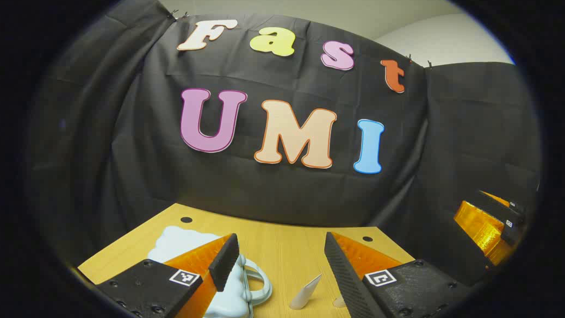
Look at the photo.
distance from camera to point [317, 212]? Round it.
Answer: 78 cm
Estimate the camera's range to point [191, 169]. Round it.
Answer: 71 cm
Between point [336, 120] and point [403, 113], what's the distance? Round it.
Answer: 43 cm
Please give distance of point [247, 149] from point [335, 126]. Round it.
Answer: 40 cm
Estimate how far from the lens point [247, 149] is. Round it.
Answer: 70 cm
